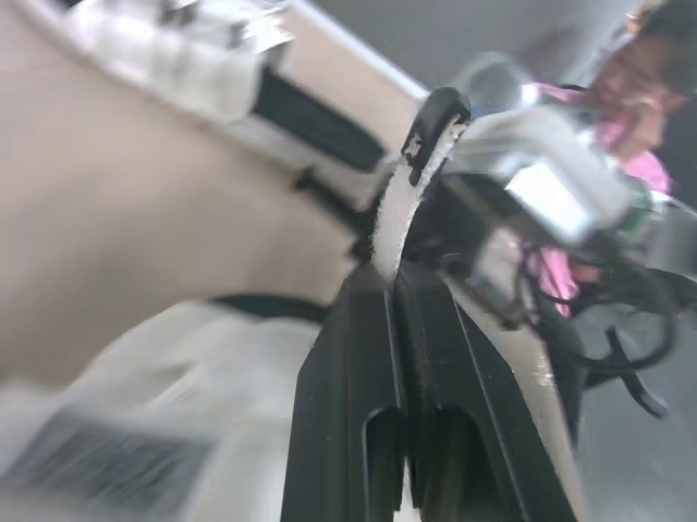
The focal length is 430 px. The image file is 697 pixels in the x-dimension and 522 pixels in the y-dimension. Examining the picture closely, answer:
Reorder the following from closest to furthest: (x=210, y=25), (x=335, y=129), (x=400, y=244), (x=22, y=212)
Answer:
(x=400, y=244)
(x=22, y=212)
(x=210, y=25)
(x=335, y=129)

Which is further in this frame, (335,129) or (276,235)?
(335,129)

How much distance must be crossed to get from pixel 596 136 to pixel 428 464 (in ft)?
0.409

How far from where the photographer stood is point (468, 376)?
62 millimetres

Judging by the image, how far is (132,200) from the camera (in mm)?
213

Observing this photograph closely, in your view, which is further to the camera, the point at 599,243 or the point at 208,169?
the point at 208,169

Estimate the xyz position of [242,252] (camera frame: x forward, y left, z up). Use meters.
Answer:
(0.230, 0.057, 0.003)

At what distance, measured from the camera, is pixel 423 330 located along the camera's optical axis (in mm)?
67

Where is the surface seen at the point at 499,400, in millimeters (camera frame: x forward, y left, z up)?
(60, -21, -20)

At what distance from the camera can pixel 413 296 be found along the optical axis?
74 mm

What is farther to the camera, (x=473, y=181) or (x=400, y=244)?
(x=473, y=181)

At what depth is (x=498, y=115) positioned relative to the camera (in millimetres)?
142

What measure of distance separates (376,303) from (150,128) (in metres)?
0.239

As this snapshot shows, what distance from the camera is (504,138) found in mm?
136

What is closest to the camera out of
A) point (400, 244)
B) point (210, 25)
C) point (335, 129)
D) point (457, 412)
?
point (457, 412)

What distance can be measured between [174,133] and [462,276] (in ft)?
0.646

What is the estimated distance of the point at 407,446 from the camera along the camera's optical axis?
61 mm

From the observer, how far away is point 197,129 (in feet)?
0.926

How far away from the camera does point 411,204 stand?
0.271ft

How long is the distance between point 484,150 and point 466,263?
5.6 centimetres

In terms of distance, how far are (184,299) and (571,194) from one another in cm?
15.7

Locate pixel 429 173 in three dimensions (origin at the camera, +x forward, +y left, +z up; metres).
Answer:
(0.083, -0.016, 0.016)

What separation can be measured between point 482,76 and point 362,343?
0.686ft
